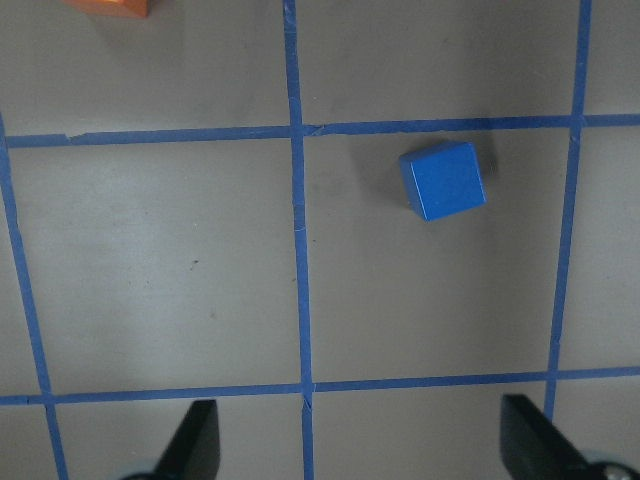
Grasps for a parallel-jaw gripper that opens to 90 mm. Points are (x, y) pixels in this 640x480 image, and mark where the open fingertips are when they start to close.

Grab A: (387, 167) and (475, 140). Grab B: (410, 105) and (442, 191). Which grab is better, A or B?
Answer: A

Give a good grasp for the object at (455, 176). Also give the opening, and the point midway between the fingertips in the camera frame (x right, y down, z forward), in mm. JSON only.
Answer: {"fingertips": [[389, 185], [486, 177]], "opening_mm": 80, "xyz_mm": [95, -48, 381]}

